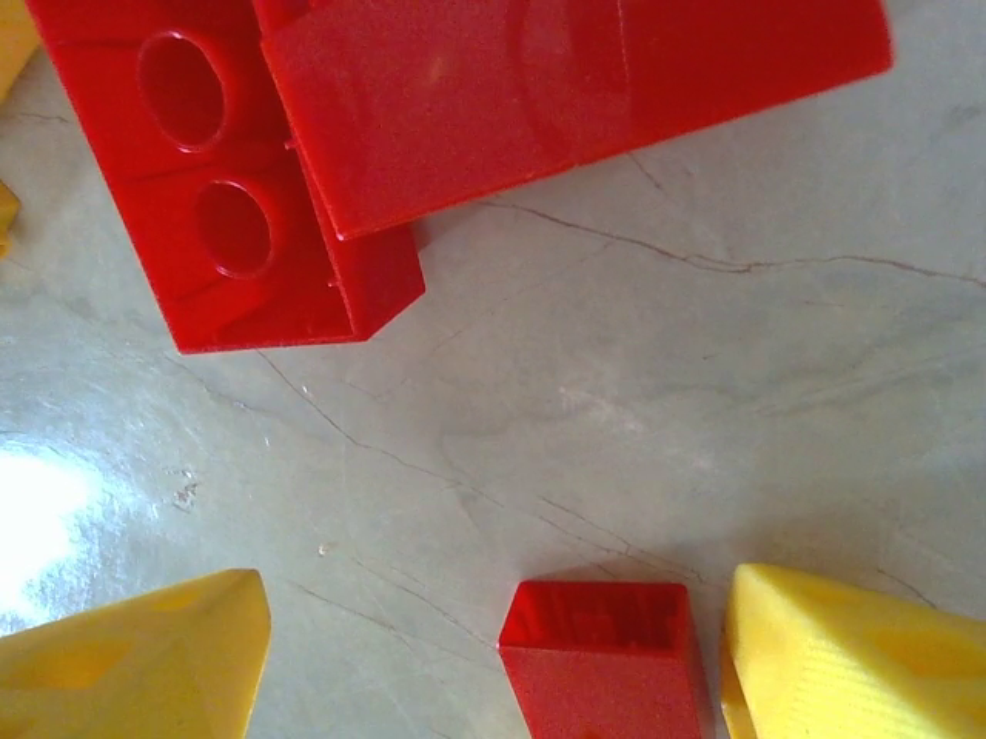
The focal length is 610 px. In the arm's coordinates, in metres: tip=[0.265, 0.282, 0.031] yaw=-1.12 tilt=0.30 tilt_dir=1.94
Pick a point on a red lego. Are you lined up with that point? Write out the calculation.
Red lego: pixel (601, 658)
Going straight down, the gripper lands at: (526, 520)
Offset right in the picture ≈ 0.016 m
Offset up in the picture ≈ -0.015 m
Picture right, in the arm's axes = (cos(yaw), sin(yaw)) = (cos(-1.12), sin(-1.12)) = (0.436, -0.900)
Picture up, in the arm's axes = (-sin(yaw), cos(yaw)) = (0.900, 0.436)
Move = offset right · picture right + offset up · picture up = 0.016 · (0.436, -0.900) + (-0.015) · (0.900, 0.436) = (-0.007, -0.021) m
Goal = tip + move = (0.265, 0.282) + (-0.007, -0.021) = (0.258, 0.261) m
Length of the move = √((-0.007)² + (-0.021)²) = 0.022 m
Lined up (within 0.02 m)? 0.022 ≥ 0.02, so no
